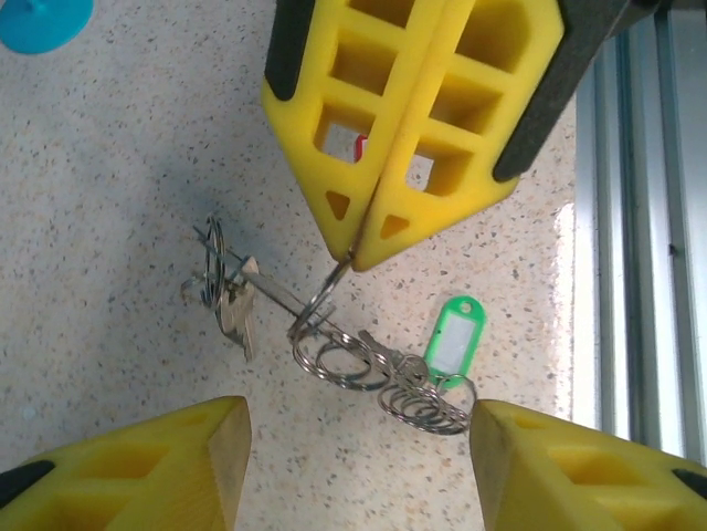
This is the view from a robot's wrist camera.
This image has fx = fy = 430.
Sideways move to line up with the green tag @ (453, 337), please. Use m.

0.048 metres to the right, approximately.

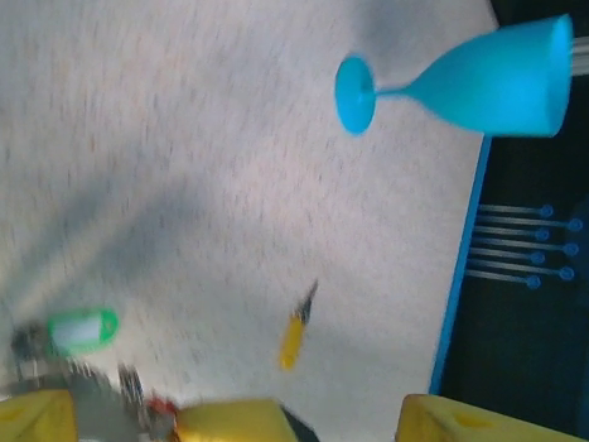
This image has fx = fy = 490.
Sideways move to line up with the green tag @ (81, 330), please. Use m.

0.088 metres to the left, approximately.

